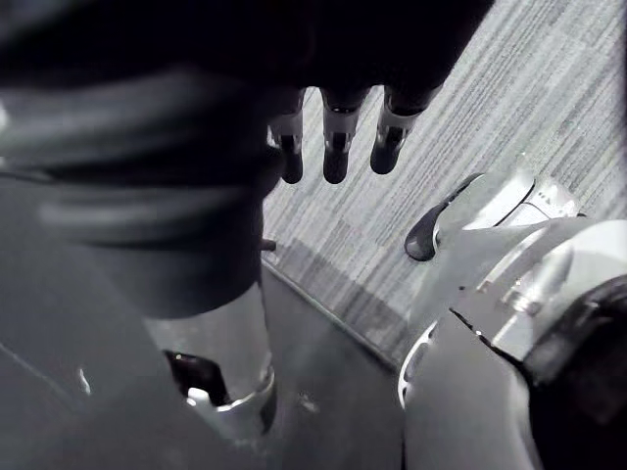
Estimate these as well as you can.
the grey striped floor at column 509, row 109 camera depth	49.7 centimetres
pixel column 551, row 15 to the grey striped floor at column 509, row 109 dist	15.2 centimetres
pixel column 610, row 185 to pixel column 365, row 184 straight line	38.7 centimetres
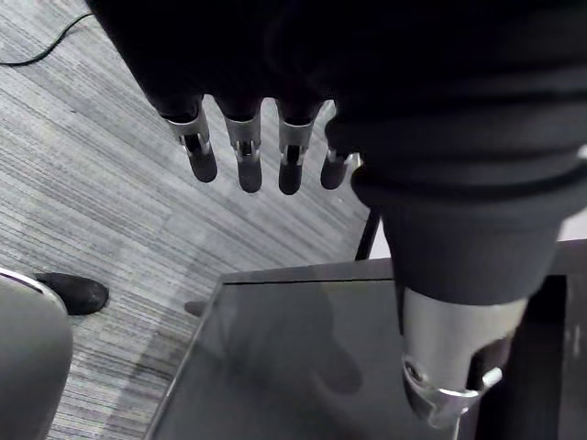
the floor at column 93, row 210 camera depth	52.1 centimetres
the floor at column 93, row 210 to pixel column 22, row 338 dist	49.2 centimetres
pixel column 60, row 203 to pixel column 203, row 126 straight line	54.5 centimetres
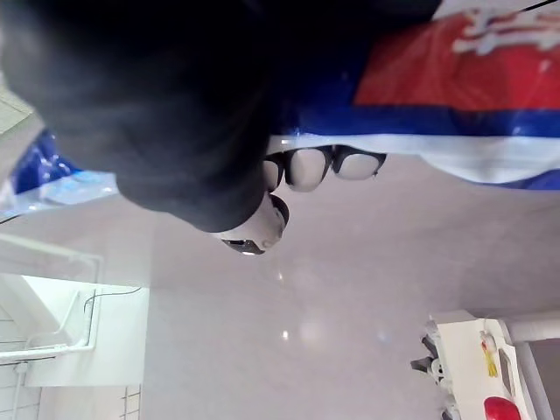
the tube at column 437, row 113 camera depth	7.0 centimetres
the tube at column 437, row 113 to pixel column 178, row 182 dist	7.0 centimetres
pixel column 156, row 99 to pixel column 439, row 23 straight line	7.0 centimetres
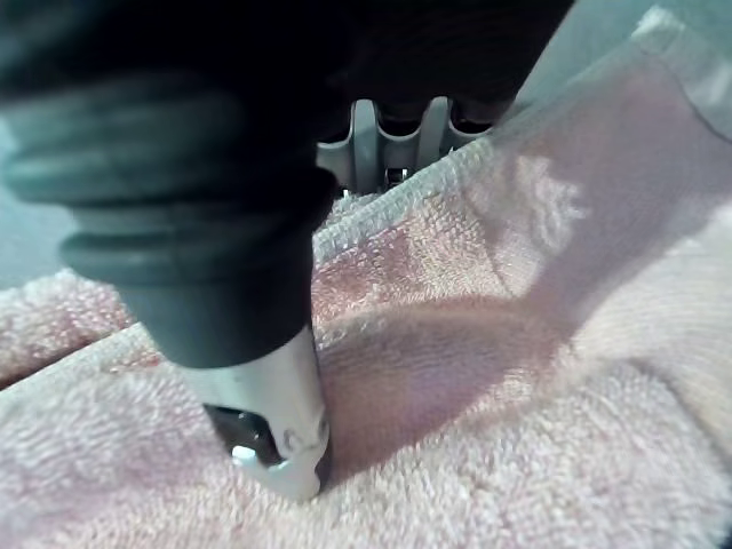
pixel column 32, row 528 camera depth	8.1 centimetres
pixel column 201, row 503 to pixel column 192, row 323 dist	5.4 centimetres
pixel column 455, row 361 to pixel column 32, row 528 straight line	11.3 centimetres
